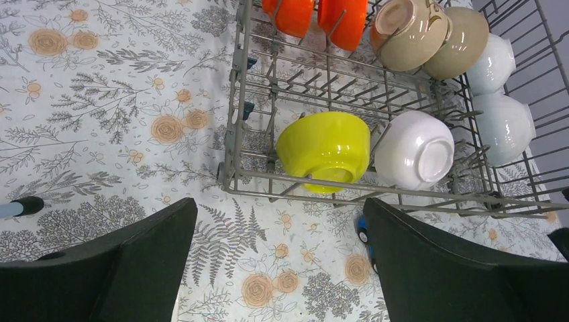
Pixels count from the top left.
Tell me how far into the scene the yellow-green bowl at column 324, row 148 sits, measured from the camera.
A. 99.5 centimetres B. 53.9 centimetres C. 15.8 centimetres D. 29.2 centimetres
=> D. 29.2 centimetres
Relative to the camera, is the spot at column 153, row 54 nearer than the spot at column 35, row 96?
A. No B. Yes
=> A. No
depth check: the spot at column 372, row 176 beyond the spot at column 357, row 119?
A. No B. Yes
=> B. Yes
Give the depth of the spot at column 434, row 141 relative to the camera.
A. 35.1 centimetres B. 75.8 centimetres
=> A. 35.1 centimetres
